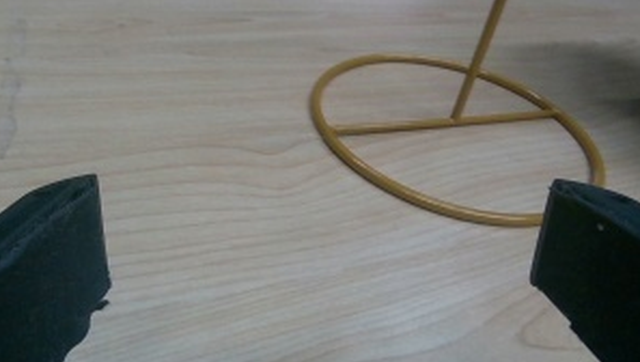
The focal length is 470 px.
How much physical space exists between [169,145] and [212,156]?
22 mm

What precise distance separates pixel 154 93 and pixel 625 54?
0.39 metres

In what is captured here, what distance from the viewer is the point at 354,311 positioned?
16.5 centimetres

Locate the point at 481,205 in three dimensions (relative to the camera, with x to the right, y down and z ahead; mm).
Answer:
(74, 11, 223)

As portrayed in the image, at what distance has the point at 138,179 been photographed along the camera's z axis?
198mm

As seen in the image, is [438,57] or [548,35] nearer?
[438,57]

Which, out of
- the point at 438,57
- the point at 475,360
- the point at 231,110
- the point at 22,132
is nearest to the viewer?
the point at 475,360

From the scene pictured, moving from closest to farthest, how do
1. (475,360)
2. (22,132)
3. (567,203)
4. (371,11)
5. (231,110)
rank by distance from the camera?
(567,203)
(475,360)
(22,132)
(231,110)
(371,11)

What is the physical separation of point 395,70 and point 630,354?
0.866 ft

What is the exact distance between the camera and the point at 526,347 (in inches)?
6.55

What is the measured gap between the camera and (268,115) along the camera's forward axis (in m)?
0.25

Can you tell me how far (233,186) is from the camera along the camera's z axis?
8.07 inches

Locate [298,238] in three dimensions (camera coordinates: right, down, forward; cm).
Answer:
(-0.9, 2.3, 18.8)

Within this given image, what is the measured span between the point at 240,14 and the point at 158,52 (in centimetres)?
9.2

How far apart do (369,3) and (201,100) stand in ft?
0.74

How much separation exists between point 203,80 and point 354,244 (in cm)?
14.2

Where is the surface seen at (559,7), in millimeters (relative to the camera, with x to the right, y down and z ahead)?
(240, -175, 494)

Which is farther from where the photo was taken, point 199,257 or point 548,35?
point 548,35

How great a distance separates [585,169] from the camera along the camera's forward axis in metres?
0.26

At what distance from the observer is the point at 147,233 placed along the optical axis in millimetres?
176

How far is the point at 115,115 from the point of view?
0.23m

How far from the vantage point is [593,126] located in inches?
11.98

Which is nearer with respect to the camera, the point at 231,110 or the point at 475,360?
the point at 475,360
